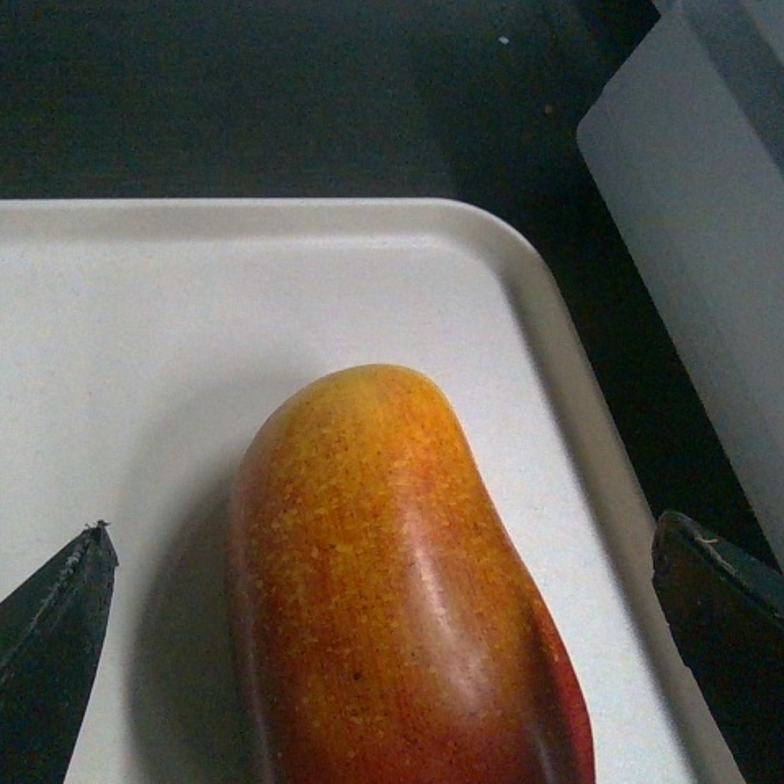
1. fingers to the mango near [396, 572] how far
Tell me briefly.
From the end effector fingertips to the mango near [396, 572] it is 4 mm.
